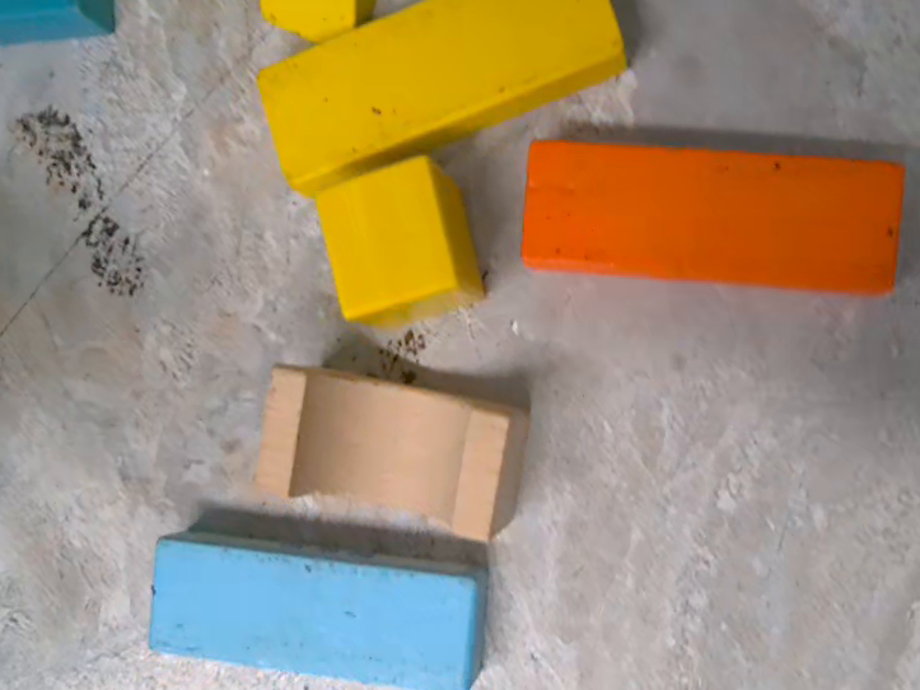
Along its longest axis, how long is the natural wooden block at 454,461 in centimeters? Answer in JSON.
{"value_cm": 6.3}

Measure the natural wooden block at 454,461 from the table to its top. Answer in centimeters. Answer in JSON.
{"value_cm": 2.9}

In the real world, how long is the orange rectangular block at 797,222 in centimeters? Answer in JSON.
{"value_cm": 8.9}

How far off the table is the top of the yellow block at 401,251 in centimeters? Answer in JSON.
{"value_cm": 2.9}

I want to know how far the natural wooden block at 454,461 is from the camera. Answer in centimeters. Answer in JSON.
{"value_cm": 21.5}

